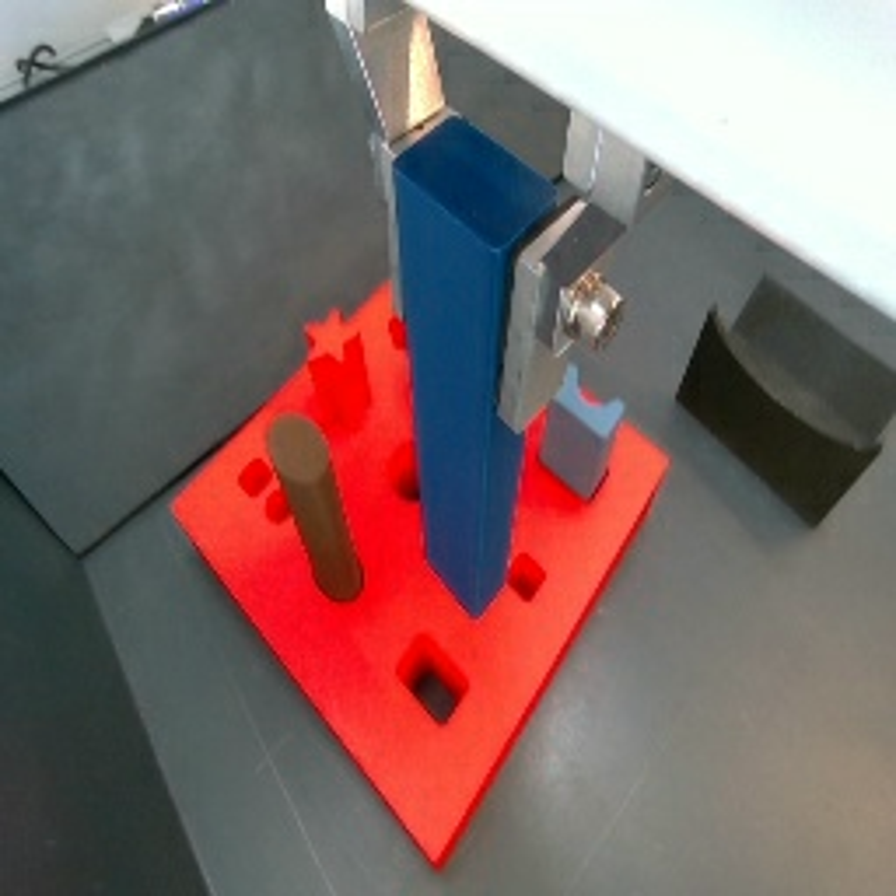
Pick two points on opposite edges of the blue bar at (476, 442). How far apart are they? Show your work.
Physical size ≈ 16.2 cm
Endpoints: (476, 131), (476, 614)
Apparent size = 614 − 131 = 483 px
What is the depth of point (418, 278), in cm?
14.3
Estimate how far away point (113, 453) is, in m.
0.390
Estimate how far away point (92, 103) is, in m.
0.368
